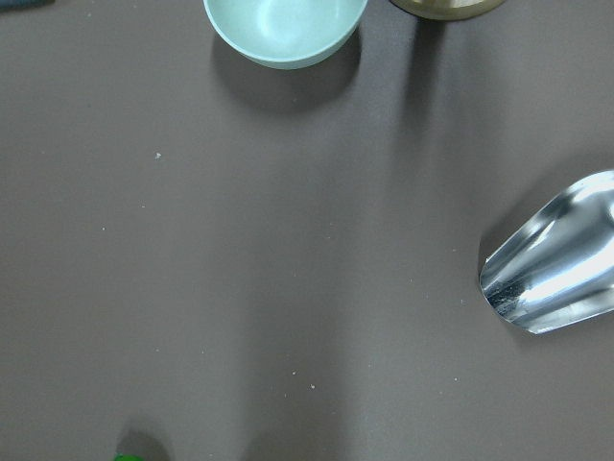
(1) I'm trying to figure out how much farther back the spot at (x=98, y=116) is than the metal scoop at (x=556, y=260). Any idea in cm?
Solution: 6.8 cm.
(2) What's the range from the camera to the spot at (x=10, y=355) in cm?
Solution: 40.9 cm.
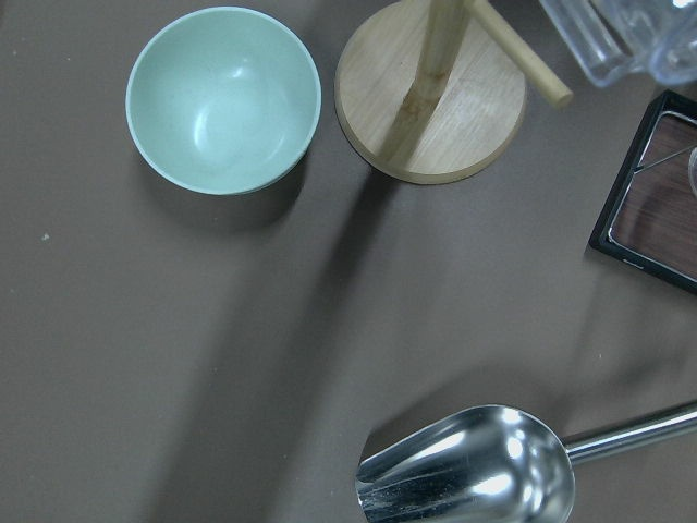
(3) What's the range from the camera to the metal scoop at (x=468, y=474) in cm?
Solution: 35.3 cm.
